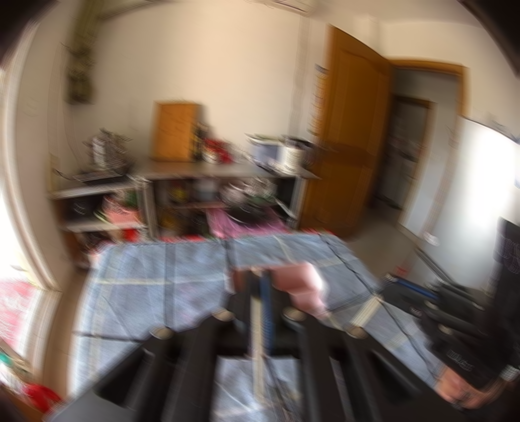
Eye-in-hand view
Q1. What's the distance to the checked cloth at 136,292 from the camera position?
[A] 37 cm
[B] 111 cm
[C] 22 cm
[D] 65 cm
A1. A

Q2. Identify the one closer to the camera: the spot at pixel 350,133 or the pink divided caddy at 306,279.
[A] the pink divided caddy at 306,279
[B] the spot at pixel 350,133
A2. A

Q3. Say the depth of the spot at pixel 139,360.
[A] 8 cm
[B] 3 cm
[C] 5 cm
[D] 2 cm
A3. C

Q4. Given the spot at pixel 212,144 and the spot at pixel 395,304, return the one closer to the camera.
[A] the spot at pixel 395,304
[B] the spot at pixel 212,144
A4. A

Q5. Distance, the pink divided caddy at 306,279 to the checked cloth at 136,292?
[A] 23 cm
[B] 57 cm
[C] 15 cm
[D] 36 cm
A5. D

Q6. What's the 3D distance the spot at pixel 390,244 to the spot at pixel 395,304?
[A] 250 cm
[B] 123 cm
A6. A

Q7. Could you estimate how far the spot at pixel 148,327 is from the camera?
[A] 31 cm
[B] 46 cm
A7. A

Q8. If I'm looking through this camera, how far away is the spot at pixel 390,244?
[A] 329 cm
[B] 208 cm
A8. B

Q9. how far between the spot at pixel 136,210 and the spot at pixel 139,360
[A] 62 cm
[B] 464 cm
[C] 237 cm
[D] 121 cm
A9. D

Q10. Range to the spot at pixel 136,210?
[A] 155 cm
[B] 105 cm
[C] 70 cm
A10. B

